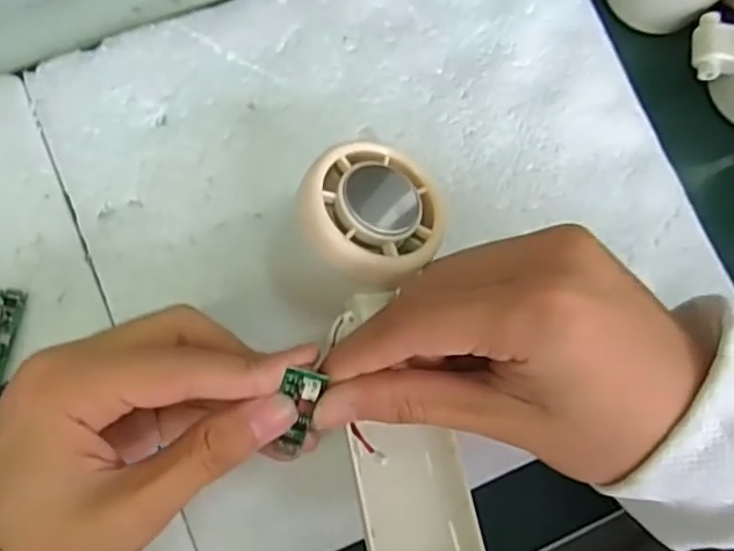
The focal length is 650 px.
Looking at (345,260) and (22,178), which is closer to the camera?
(345,260)

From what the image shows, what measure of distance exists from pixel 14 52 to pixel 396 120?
18.3 centimetres

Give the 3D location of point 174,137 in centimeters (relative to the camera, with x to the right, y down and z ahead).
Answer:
(-8.9, -6.4, 29.3)

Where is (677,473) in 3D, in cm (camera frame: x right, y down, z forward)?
(9.2, 5.9, 20.5)

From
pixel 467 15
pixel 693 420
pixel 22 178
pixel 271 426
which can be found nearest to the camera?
pixel 693 420

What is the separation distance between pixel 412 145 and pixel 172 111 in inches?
4.44

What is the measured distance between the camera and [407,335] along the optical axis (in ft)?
0.68

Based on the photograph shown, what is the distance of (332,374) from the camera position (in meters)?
0.22

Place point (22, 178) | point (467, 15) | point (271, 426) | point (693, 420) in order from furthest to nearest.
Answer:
point (467, 15) > point (22, 178) > point (271, 426) > point (693, 420)

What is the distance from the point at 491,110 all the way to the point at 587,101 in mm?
49

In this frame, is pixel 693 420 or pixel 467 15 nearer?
pixel 693 420

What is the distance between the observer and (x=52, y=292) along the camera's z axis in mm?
270

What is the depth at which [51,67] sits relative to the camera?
0.946ft

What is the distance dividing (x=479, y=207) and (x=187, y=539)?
0.20m

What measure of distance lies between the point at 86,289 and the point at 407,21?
0.20 meters

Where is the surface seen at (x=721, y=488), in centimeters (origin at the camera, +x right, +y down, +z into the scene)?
(10.4, 6.3, 20.4)

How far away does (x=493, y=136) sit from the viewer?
320 millimetres

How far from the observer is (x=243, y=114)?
11.79 inches

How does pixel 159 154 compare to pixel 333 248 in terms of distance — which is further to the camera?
pixel 159 154

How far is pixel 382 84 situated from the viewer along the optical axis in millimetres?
315

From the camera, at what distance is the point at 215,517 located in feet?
0.88

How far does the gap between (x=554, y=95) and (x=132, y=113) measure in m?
0.20

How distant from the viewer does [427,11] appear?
329mm
